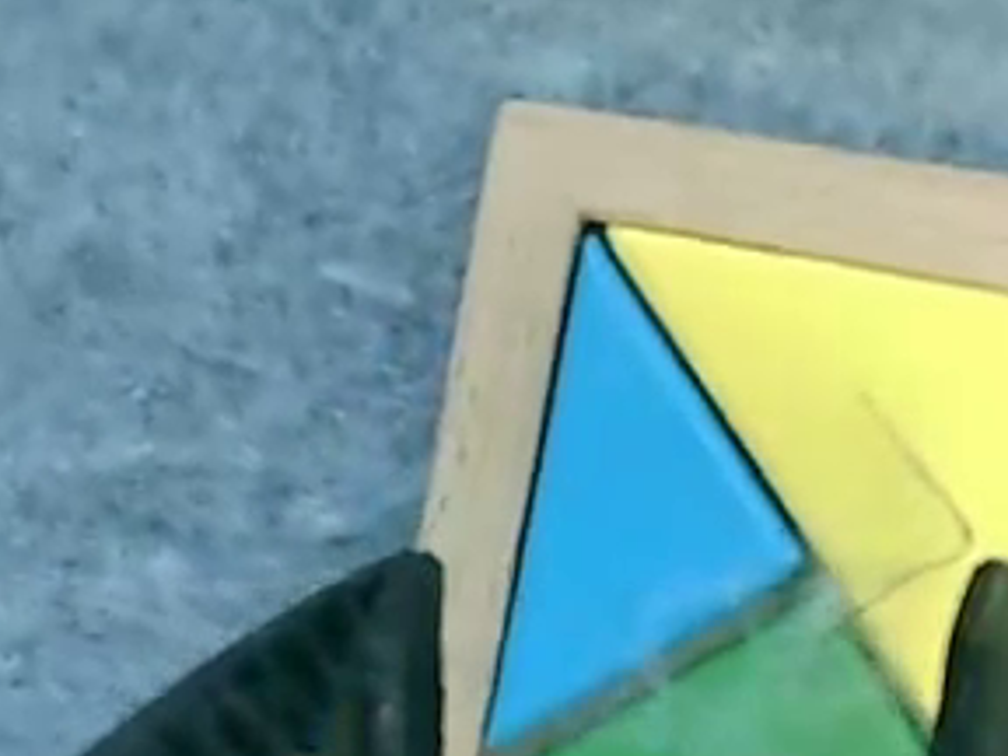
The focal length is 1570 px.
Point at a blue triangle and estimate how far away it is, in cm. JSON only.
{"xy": [656, 533], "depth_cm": 14.2}
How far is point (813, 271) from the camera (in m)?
0.138
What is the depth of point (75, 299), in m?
0.165
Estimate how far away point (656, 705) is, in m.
0.141
